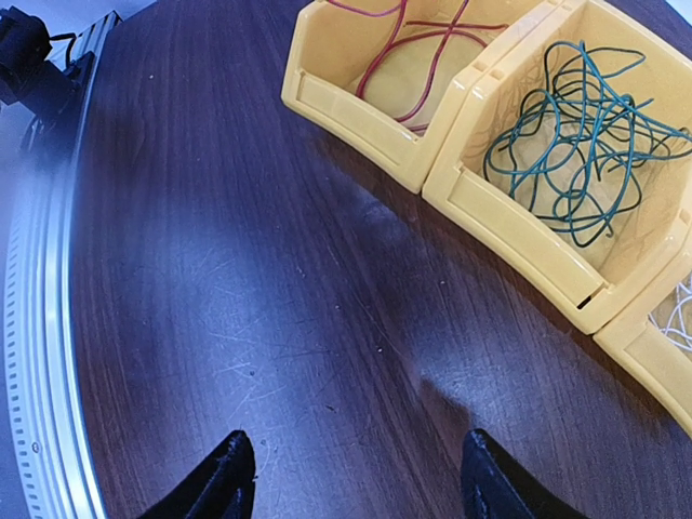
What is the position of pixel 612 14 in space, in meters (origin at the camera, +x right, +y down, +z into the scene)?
(0.167, -0.156, 0.157)

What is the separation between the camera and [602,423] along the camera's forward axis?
0.163m

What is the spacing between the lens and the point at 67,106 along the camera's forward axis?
0.329m

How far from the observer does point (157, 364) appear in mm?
222

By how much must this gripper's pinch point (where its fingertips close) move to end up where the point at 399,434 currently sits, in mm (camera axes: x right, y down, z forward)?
(25, 43, 93)

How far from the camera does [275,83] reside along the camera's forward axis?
278mm

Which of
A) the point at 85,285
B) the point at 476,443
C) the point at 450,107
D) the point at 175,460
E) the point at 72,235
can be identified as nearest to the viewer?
the point at 476,443

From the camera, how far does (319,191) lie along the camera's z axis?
238 mm

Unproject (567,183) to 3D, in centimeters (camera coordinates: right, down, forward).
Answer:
(14.0, -4.8, 20.6)

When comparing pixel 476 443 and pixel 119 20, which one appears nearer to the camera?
pixel 476 443

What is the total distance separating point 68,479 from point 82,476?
2.3 cm

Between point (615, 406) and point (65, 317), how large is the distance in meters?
0.416

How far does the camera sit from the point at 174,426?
20.7cm

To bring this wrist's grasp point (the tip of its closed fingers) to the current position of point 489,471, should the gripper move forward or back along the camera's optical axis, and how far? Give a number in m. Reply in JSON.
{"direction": "back", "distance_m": 0.021}

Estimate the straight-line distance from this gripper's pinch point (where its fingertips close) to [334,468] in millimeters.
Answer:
114

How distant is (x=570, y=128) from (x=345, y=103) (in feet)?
0.518

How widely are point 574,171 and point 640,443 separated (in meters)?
0.180

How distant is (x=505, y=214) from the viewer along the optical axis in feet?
0.554

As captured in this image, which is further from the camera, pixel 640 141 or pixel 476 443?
pixel 640 141

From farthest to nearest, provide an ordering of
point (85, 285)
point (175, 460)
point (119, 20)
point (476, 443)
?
point (119, 20)
point (85, 285)
point (175, 460)
point (476, 443)

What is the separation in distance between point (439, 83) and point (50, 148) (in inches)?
16.63

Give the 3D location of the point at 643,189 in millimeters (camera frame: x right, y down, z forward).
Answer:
(198, -46, 191)

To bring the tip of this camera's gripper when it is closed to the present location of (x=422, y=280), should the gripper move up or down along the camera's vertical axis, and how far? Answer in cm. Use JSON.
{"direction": "up", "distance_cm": 4.1}

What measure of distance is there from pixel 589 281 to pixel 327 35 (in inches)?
8.71

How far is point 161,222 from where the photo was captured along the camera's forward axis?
256 mm

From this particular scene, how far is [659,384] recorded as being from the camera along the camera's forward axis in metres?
0.135

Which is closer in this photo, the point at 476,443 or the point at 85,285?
the point at 476,443
